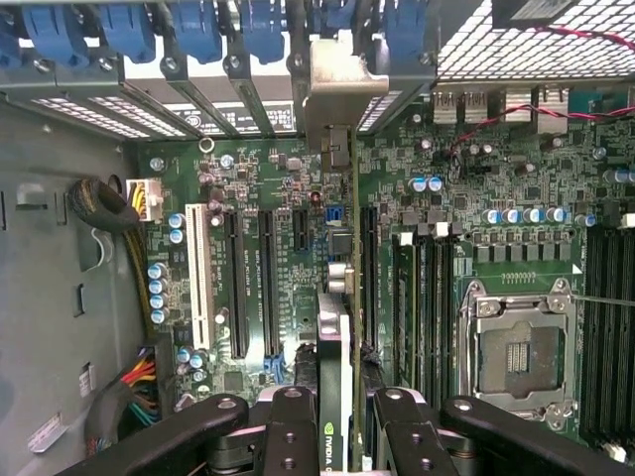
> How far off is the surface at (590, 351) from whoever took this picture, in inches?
Approximately 9.8 in.
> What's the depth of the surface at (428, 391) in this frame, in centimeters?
Around 24.8 cm.
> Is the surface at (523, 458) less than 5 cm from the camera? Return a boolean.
false
